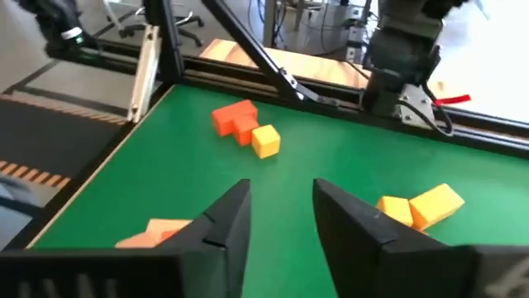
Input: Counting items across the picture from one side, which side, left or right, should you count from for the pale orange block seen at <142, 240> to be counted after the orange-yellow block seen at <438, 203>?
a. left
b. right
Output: b
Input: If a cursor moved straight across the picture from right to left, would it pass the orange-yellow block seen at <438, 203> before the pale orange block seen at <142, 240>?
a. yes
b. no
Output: a
